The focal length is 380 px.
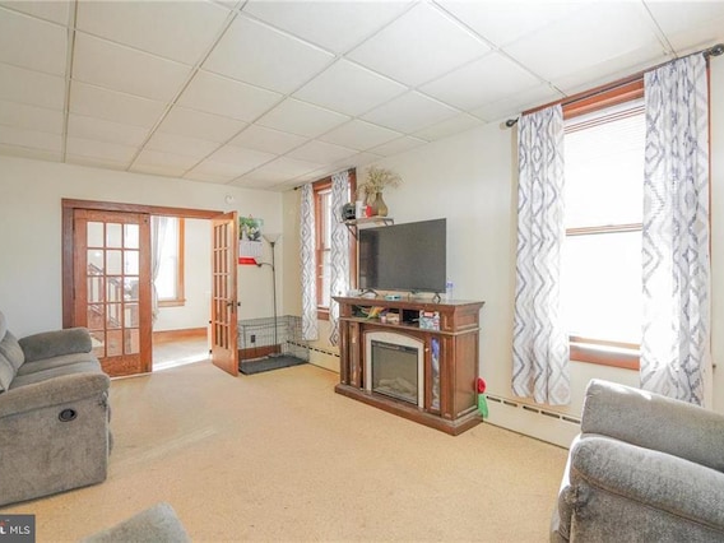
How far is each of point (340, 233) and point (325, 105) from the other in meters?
1.85

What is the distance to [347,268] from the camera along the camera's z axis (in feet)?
14.5

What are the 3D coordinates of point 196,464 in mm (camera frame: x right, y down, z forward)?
(-1126, 1314, 2537)

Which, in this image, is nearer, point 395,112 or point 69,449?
point 69,449

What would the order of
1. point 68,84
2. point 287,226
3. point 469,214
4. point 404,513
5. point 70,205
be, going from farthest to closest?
point 287,226 > point 70,205 > point 469,214 > point 68,84 > point 404,513

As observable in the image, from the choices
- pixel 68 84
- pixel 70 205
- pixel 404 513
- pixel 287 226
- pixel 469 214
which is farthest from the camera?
pixel 287 226

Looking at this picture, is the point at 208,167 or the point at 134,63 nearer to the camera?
the point at 134,63

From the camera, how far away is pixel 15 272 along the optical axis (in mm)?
3875

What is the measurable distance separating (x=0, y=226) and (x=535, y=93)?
5.14 meters

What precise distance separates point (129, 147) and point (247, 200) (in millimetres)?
2003

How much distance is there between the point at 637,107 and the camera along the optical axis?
2.47 m

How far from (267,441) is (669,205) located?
3113mm

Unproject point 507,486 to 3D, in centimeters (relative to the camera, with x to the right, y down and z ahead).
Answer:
(88, 129, 228)

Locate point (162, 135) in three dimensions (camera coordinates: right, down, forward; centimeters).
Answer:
(-178, -121, 332)

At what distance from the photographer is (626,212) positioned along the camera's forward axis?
99.9 inches

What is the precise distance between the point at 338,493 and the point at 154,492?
1.10m

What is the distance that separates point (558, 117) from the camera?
2727 millimetres

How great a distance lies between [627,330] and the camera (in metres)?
2.52

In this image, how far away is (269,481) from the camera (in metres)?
2.33

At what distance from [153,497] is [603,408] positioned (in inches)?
98.1

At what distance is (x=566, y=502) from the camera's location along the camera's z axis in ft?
4.36

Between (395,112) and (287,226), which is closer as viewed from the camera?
(395,112)

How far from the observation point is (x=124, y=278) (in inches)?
183
